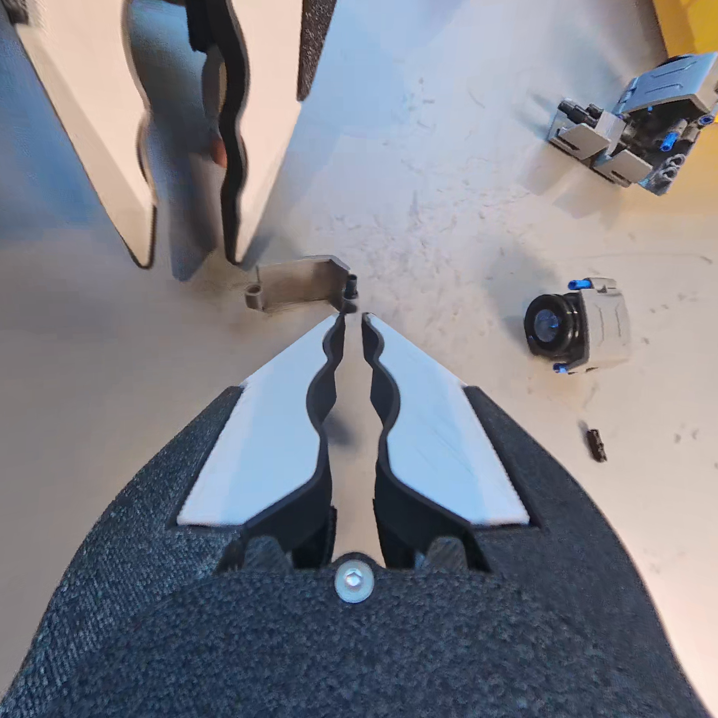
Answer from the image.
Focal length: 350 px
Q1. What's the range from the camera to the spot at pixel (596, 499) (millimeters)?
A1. 178 millimeters.

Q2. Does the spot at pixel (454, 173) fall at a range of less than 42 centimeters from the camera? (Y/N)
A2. Y.

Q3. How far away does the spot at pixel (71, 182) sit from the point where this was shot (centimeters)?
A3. 15.6 centimeters.

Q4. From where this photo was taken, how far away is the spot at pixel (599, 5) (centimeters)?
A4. 23.8 centimeters.

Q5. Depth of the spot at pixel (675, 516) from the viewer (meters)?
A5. 0.184 meters.

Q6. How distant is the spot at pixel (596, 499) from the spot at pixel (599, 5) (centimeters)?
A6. 32.2 centimeters.

